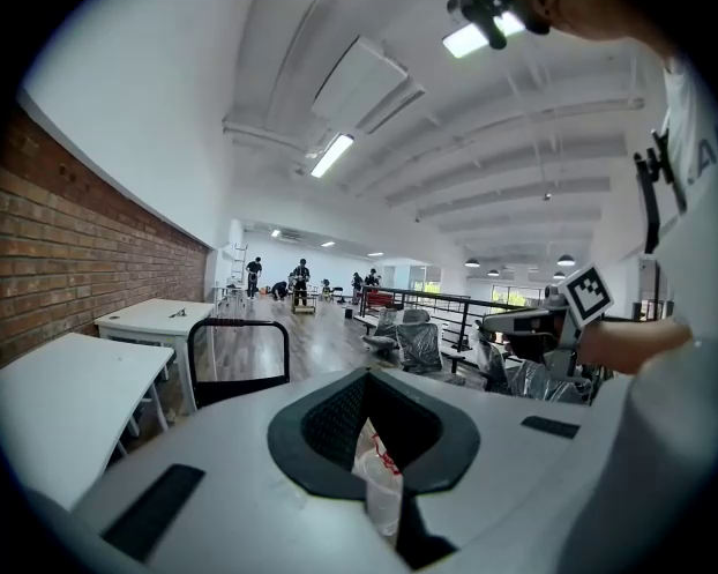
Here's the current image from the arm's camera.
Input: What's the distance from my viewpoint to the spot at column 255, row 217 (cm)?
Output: The camera sees the spot at column 255, row 217 at a depth of 312.5 cm.
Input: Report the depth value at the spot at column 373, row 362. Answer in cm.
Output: The z-distance from the camera to the spot at column 373, row 362 is 230.5 cm.
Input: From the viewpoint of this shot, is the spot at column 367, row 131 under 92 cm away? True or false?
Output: False.
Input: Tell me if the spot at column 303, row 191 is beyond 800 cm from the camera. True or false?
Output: False.
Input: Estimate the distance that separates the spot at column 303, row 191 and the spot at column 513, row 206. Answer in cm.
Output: Measured in 3D, the distance from the spot at column 303, row 191 to the spot at column 513, row 206 is 534.3 cm.
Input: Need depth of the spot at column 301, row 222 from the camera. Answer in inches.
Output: From the lens, the spot at column 301, row 222 is about 143.1 in away.
